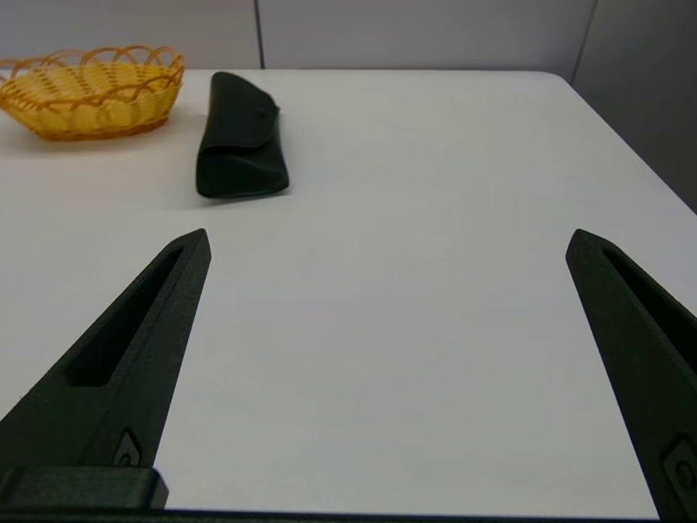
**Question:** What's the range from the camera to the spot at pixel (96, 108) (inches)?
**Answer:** The distance from the camera to the spot at pixel (96, 108) is 15.7 inches.

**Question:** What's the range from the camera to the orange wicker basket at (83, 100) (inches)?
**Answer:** The distance from the camera to the orange wicker basket at (83, 100) is 15.4 inches.

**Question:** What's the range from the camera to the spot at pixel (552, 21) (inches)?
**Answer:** The distance from the camera to the spot at pixel (552, 21) is 22.0 inches.

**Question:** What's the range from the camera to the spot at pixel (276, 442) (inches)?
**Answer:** The distance from the camera to the spot at pixel (276, 442) is 7.4 inches.

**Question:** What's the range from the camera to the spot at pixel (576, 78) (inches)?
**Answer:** The distance from the camera to the spot at pixel (576, 78) is 23.3 inches.

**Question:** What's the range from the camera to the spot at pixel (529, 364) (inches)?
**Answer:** The distance from the camera to the spot at pixel (529, 364) is 8.7 inches.

